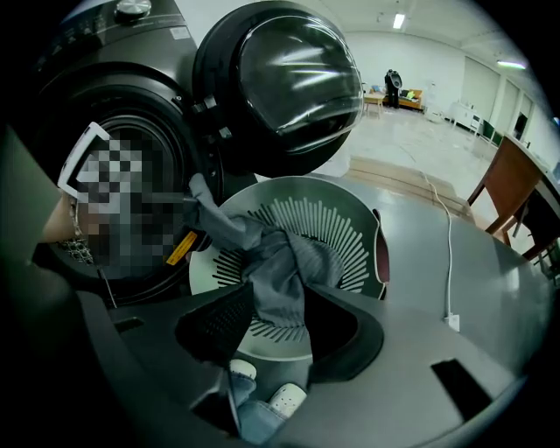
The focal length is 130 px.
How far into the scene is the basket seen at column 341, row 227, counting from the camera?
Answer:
I'd say 11.7 inches.
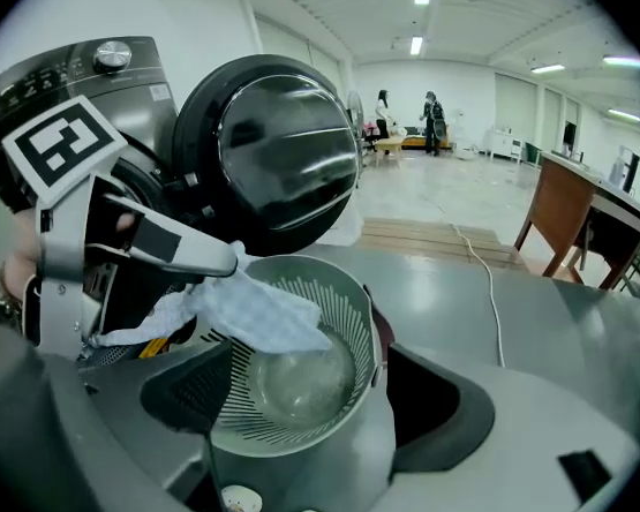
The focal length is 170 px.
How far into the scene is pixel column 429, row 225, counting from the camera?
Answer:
I'd say 44.1 inches.
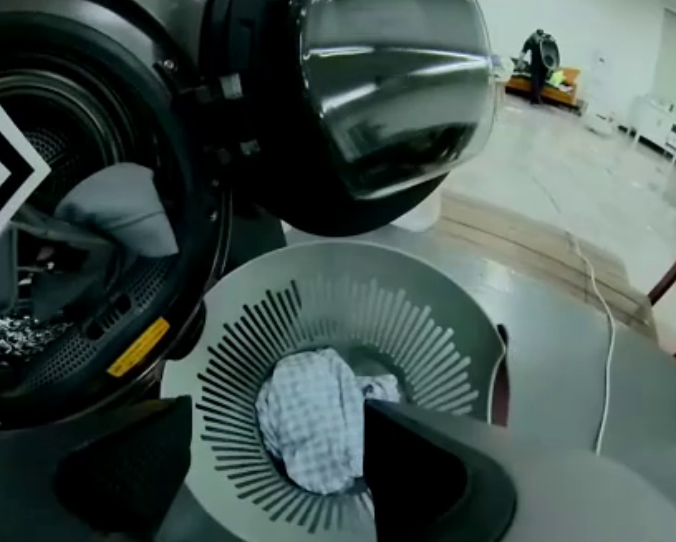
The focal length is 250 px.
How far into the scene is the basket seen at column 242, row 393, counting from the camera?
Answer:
I'd say 14.6 inches.
